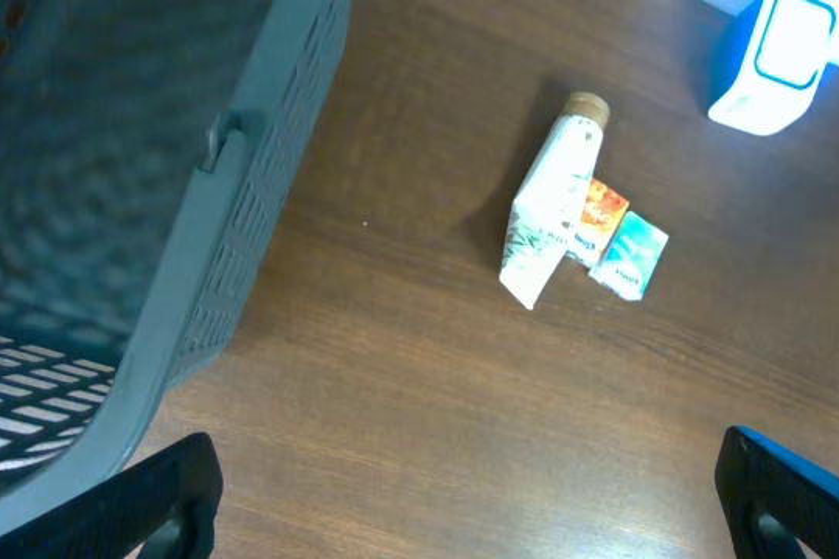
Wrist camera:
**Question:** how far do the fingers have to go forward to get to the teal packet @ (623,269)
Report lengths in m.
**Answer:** 0.373 metres

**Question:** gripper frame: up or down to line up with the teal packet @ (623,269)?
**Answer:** down

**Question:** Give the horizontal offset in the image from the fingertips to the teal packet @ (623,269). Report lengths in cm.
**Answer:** 14.5 centimetres to the right

